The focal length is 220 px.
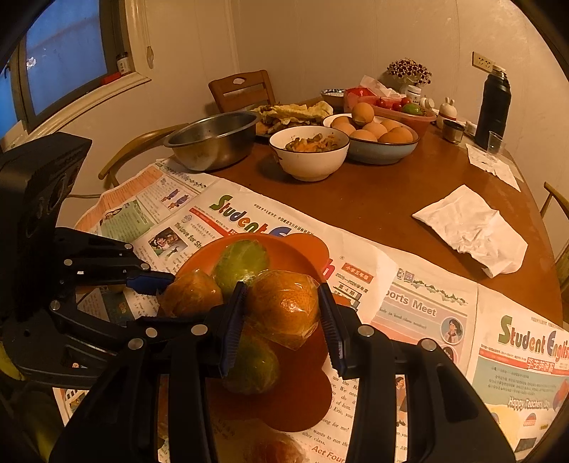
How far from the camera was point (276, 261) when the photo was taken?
0.614 feet

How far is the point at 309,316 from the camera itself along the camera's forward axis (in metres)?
0.10

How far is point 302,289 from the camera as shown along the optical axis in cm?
10.1

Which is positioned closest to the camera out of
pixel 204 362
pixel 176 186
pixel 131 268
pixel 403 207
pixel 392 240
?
pixel 204 362

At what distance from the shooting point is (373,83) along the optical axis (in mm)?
466

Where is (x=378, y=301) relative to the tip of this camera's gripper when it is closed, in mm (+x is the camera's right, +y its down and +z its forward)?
(80, 19, 34)

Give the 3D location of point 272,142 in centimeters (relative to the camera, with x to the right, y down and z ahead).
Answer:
(-1.3, -13.2, 29.3)

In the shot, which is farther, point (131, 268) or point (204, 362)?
point (131, 268)

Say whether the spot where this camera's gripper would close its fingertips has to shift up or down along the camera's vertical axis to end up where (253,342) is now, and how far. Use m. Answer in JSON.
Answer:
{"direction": "down", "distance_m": 0.028}

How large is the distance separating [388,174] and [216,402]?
35.6 cm

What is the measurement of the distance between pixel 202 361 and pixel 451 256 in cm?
24.9

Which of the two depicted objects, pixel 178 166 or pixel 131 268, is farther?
pixel 178 166

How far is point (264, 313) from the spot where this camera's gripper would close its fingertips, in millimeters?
33

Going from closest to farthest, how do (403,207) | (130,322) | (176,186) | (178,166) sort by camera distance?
(130,322) → (403,207) → (176,186) → (178,166)

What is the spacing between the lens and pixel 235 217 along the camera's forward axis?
25.2 cm

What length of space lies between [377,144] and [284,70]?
1.05 m

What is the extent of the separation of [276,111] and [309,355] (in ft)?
1.49

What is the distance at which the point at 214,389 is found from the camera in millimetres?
108

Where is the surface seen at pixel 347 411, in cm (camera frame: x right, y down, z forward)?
(4.5, 12.1, 10.8)

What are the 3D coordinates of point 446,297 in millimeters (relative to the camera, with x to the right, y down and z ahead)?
(154, 59, 155)

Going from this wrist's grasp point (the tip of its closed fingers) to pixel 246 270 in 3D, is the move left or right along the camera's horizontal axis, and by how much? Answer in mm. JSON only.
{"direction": "left", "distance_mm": 28}

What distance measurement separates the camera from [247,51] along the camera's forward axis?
0.97 m

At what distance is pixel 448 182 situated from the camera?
11.35 inches

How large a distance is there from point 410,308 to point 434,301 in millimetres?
28

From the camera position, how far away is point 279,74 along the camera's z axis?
1.01 metres

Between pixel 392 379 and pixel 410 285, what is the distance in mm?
146

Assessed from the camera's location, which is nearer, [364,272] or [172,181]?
[364,272]
